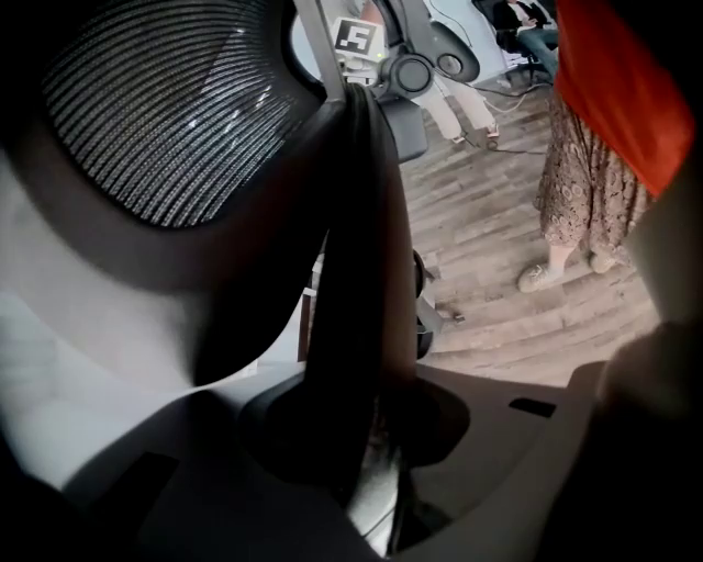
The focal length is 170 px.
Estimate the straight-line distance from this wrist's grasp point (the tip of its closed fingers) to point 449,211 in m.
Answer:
1.215

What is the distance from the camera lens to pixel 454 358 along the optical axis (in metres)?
0.740

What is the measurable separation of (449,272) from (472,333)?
36.3 cm

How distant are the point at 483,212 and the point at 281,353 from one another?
1875 mm

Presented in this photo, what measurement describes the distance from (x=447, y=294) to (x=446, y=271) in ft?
0.462

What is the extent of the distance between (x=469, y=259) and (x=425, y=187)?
0.730 metres

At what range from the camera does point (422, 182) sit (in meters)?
1.210

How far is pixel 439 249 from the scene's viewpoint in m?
0.971

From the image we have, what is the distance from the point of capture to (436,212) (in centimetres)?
105.1

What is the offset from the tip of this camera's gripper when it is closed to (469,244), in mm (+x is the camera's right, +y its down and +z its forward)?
(690, -267, 736)

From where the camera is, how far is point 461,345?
73.6 cm

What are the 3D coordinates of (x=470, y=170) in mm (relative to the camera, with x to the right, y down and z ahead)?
(874, -803, 925)

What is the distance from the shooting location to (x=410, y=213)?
120.9 cm

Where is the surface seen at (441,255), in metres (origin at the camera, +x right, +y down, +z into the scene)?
(0.561, -0.157, 0.955)

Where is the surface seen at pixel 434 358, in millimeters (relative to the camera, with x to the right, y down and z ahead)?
(460, 433, 811)

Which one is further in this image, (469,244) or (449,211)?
(449,211)

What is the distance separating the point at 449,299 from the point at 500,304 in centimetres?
26.9

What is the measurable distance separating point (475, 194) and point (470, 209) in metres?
0.121

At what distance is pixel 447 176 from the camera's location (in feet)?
3.458

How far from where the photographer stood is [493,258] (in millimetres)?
733

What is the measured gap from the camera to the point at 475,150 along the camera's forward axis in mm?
919
